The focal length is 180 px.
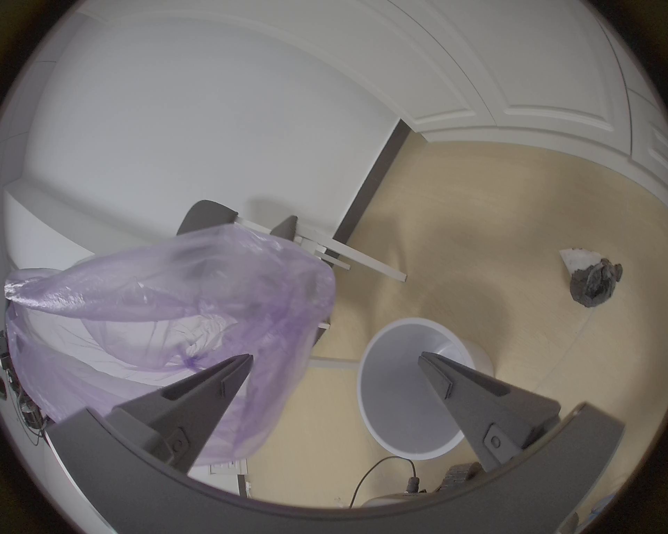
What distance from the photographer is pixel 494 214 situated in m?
0.39

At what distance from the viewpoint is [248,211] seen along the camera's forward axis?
82.0cm

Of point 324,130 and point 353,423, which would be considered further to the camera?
point 324,130

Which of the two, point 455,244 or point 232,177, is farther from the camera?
point 232,177

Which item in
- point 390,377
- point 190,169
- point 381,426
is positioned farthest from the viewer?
point 190,169

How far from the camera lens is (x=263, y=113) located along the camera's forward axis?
0.62 m

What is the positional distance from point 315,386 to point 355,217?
3.081ft

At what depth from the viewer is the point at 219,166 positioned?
67.6 cm

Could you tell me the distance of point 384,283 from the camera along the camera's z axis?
27.29 inches

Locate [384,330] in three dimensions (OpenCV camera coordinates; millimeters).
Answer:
(93, 117, 314)

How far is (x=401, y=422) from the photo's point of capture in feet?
0.90

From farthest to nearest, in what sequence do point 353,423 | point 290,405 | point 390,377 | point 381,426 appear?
point 290,405, point 353,423, point 390,377, point 381,426

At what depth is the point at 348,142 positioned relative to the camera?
789mm

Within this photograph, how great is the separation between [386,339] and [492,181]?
55.4 centimetres

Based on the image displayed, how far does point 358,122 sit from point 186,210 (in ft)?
3.17

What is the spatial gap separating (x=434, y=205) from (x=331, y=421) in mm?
987

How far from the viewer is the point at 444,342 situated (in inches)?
14.86

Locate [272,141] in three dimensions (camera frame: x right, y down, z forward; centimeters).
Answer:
(-28.4, -57.7, 69.9)

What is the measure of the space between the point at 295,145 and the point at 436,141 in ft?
2.12

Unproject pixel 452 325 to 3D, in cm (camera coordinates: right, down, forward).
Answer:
(31.6, 15.5, 41.4)

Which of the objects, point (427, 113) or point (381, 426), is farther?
point (427, 113)

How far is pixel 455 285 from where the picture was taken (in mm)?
445

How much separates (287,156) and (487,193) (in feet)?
2.68
